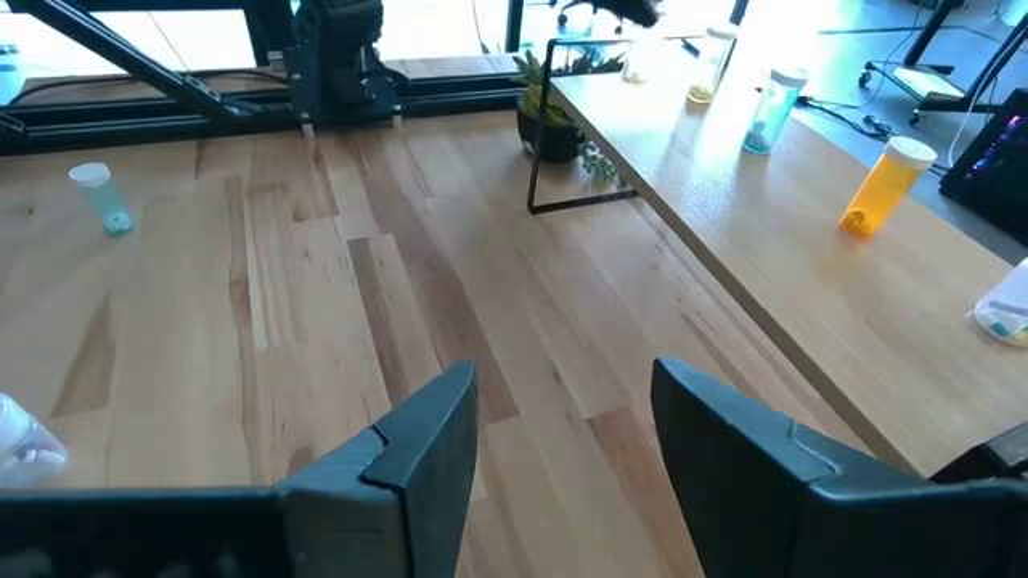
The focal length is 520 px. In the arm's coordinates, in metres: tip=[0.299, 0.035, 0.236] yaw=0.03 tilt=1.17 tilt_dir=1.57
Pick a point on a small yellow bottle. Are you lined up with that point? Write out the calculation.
Small yellow bottle: at (908, 154)
Where the gripper would land if lowered vertically: below the image
Error right in the image: about 0.214 m
Error up in the image: about 0.204 m
Image right, in the arm's axes = (cos(yaw), sin(yaw)) = (cos(0.03), sin(0.03)) = (1.000, 0.030)
Image up, in the arm's axes = (-sin(yaw), cos(yaw)) = (-0.030, 1.000)
Move = error right * image right + error up * image up = 0.214 * (1.000, 0.030) + 0.204 * (-0.030, 1.000) = (0.208, 0.210) m
Goal = tip + move = (0.299, 0.035) + (0.208, 0.210) = (0.507, 0.245) m
Length of the move = sqrt(0.208^2 + 0.210^2) = 0.296 m
Lined up (within 0.02 m)? 0.296 >= 0.02, so no
